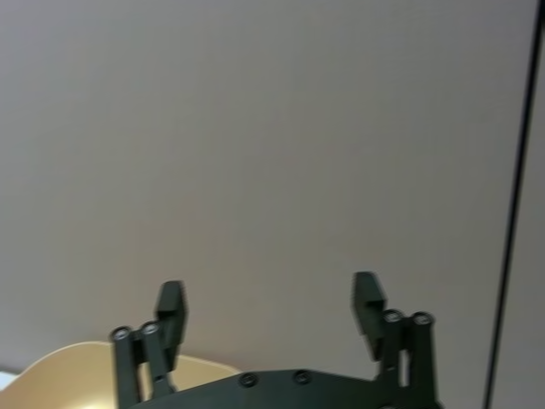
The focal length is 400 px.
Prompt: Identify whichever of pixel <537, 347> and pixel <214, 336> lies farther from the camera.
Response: pixel <214, 336>

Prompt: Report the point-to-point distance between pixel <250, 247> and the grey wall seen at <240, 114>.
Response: 0.116 m

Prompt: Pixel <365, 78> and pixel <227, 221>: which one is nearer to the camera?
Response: pixel <365, 78>

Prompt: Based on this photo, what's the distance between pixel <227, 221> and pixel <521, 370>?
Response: 0.264 m

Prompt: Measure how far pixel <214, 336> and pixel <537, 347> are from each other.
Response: 0.277 m

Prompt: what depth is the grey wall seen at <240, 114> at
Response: 0.314 m

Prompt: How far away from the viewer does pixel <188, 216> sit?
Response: 0.360 m

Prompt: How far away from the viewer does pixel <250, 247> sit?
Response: 0.351 m

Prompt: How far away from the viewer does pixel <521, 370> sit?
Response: 0.313 m

